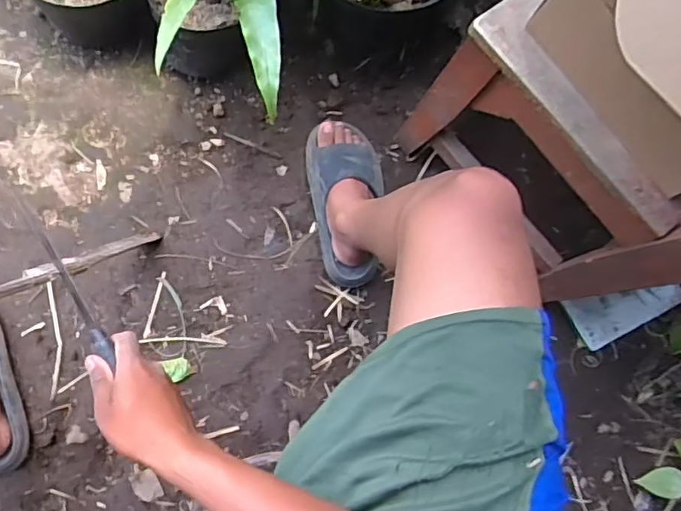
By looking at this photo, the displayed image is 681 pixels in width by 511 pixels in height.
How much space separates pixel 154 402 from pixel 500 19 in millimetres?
605

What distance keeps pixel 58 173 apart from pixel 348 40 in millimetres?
578

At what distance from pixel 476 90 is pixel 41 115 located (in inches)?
27.98

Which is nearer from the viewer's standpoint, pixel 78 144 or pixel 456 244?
pixel 456 244

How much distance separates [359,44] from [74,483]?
0.91 metres

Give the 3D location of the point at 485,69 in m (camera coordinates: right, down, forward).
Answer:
(0.176, -0.233, 0.767)

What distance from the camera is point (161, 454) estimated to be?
0.46 m

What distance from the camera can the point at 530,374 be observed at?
455 millimetres

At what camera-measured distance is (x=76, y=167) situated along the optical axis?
3.070ft

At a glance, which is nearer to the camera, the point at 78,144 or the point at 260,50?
the point at 260,50

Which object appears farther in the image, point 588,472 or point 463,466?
point 588,472

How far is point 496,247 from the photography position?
1.580 ft

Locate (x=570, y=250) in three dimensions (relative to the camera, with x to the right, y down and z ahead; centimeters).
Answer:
(40.3, -0.7, 111.5)

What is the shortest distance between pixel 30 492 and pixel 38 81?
0.69 metres

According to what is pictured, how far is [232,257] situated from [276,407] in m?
0.26

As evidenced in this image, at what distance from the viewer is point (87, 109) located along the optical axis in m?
0.97

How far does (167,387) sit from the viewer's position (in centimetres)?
50.6

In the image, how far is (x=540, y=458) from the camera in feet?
1.42

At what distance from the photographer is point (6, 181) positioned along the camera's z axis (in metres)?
0.91

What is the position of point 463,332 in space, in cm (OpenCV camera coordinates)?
(9.1, 5.9, 46.2)

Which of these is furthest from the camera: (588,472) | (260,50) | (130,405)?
(588,472)

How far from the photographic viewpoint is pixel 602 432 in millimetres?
1051

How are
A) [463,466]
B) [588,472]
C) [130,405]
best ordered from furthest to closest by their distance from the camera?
[588,472], [130,405], [463,466]
